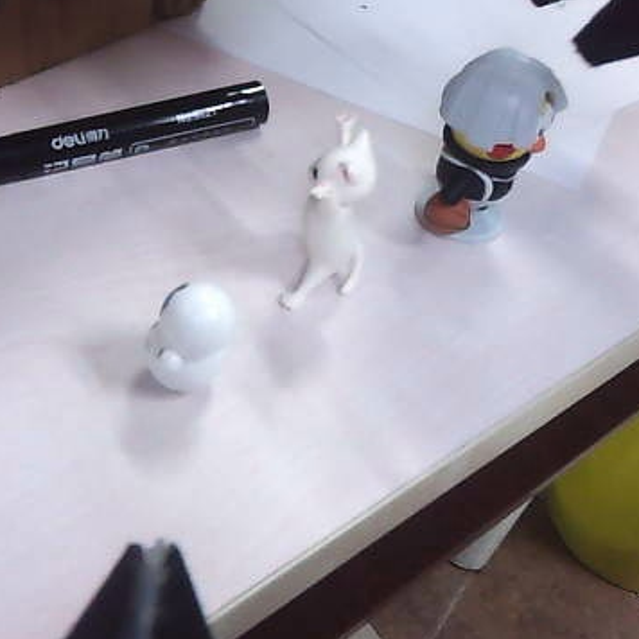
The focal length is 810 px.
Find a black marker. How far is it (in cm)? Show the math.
Location: (171, 122)
Edges: (80, 118), (90, 164)
Span in the image = √((90 - 80)² + (164 - 118)²) = 47 px
True span ≈ 1.7 cm
Distance from the camera = focal length × true span / span in the image = 810 × 1.7 / 47 = 29.3 cm
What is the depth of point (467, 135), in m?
0.263
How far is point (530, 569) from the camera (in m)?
0.920
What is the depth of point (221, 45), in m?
0.377
